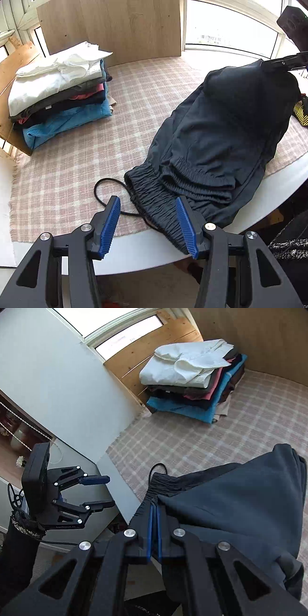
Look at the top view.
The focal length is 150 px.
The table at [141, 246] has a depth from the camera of 19.1 centimetres.
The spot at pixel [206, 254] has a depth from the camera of 5.9 centimetres.
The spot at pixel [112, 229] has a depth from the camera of 8.2 centimetres.
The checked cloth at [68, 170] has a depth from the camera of 26.3 centimetres.
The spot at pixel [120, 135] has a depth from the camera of 30.3 centimetres.
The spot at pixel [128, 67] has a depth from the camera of 47.7 centimetres.
